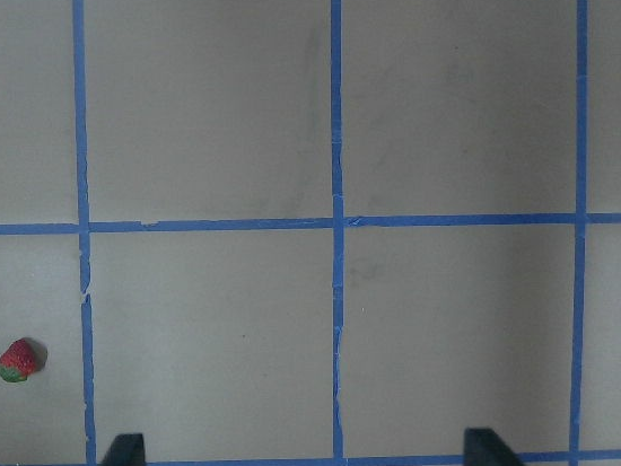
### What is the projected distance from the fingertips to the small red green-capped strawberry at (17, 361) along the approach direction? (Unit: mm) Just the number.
316

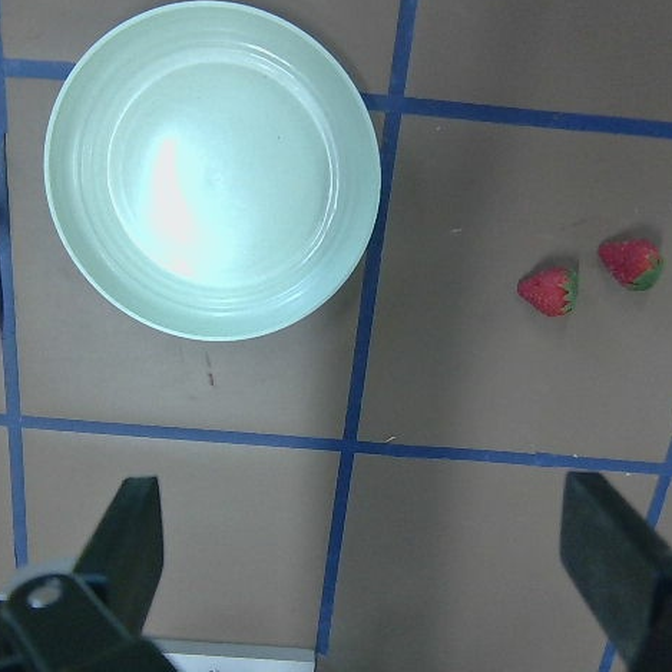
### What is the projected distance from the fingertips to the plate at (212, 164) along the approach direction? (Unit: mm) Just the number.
275

